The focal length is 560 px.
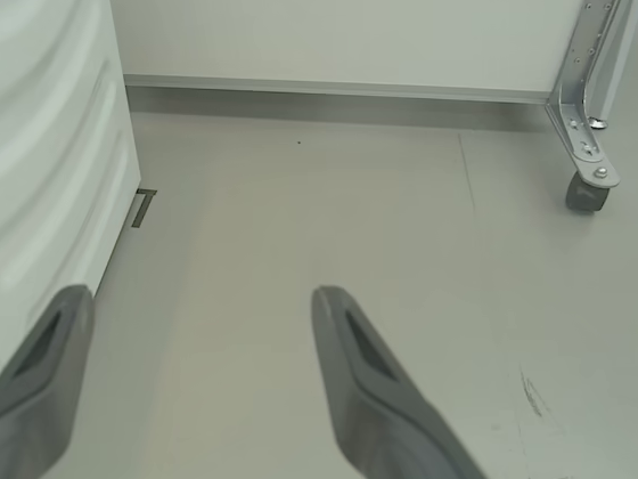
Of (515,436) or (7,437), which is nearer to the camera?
(7,437)

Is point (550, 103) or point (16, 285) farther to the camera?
point (550, 103)

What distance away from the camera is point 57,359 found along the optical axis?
0.263 feet

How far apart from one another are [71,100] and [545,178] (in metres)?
0.682

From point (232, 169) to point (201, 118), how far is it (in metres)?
0.162

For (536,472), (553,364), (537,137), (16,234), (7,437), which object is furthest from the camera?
(537,137)

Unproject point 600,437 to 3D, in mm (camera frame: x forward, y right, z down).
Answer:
(613, 270, 196)

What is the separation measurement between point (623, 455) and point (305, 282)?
364mm

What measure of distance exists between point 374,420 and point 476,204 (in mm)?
808

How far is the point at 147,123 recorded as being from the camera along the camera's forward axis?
957 mm

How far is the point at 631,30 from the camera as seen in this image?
0.880 metres

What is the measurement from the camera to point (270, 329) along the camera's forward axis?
25.97 inches

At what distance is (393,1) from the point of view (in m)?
0.837

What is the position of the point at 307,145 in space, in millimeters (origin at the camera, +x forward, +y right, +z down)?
(938, -29, -151)

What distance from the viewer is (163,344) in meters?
0.622

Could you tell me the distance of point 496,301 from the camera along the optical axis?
73.4 cm

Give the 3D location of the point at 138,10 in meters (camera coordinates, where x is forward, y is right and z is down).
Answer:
(0.825, -0.271, -0.343)

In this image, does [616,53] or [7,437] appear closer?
[7,437]

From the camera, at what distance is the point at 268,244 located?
765 mm

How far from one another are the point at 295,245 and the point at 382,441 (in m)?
0.688

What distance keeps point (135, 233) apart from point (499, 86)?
0.575 metres

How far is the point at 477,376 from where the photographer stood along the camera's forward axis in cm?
65.0

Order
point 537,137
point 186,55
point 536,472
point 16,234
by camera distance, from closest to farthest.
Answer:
point 16,234, point 536,472, point 186,55, point 537,137
